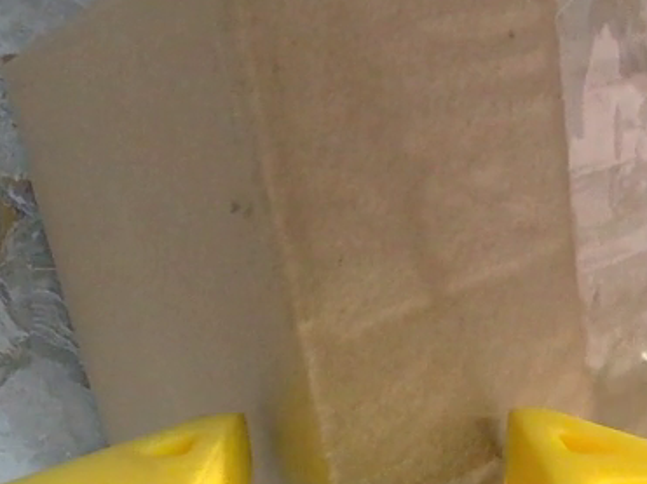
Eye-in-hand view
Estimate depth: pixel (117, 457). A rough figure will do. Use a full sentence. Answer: From the lens, pixel (117, 457) is about 3 in away.
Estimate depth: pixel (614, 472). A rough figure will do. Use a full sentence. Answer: From the lens, pixel (614, 472) is about 3 in away.
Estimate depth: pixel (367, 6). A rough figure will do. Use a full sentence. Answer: From the lens, pixel (367, 6) is about 3 in away.
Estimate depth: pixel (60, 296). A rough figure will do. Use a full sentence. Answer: From the lens, pixel (60, 296) is about 9 in away.
